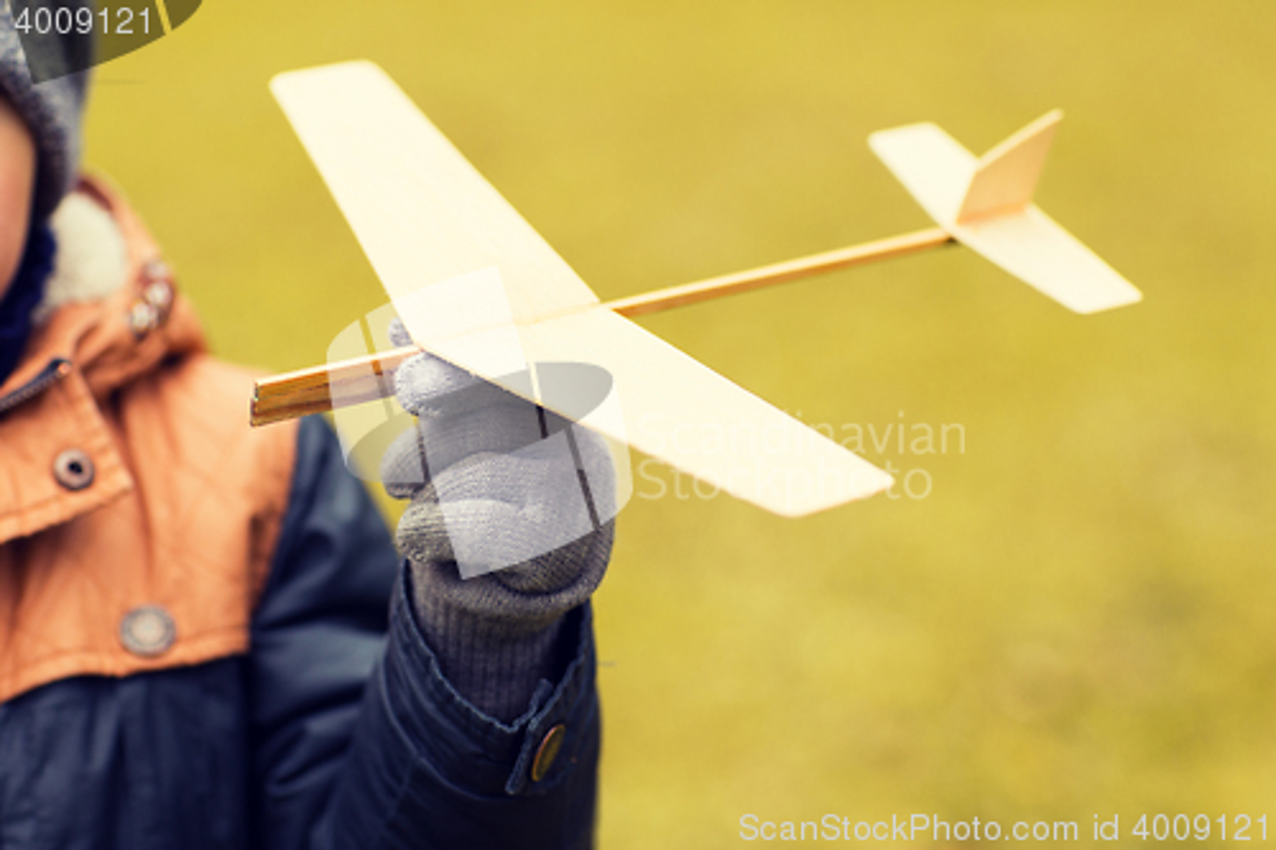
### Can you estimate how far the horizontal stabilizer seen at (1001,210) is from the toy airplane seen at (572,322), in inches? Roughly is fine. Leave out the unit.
8

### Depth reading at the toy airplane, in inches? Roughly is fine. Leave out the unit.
17

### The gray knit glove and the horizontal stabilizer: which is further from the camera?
horizontal stabilizer

